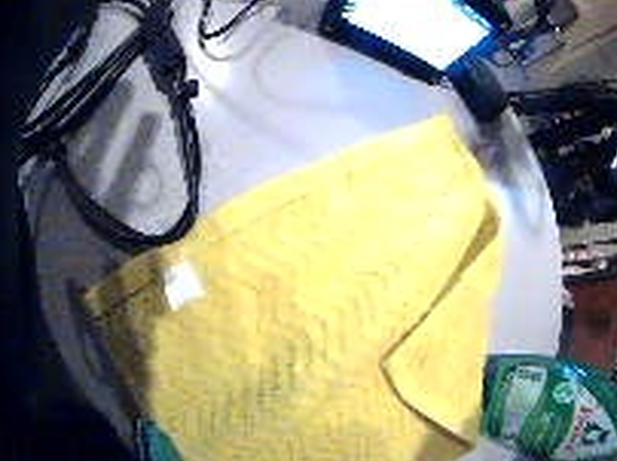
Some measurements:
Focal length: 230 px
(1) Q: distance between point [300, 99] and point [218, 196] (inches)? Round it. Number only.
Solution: 4
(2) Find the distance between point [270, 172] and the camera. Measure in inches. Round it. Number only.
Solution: 6
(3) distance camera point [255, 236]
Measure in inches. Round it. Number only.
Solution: 5
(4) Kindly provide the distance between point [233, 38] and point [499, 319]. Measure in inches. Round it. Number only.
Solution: 15
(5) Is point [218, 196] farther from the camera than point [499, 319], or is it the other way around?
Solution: point [499, 319]
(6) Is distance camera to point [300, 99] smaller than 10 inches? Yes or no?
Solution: Yes.
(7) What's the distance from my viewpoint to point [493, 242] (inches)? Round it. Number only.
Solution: 7
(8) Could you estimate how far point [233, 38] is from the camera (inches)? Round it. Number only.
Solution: 6
